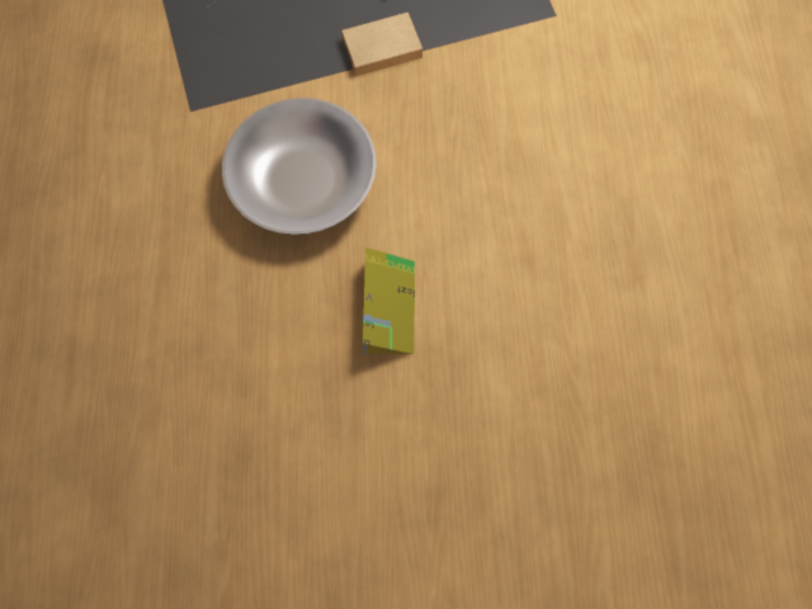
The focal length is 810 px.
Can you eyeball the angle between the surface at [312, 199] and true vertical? 90°.
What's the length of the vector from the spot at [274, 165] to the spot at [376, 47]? 6.8 inches.
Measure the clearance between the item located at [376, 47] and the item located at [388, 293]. 8.7 inches.
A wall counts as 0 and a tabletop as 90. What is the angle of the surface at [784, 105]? 90°.
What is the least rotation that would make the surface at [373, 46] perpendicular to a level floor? 90°.
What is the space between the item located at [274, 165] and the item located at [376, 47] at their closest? 2.5 inches.
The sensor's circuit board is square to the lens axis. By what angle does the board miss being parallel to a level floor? 20°.
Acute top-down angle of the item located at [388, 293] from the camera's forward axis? 2°.
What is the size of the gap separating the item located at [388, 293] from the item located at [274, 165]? 1.4 inches.
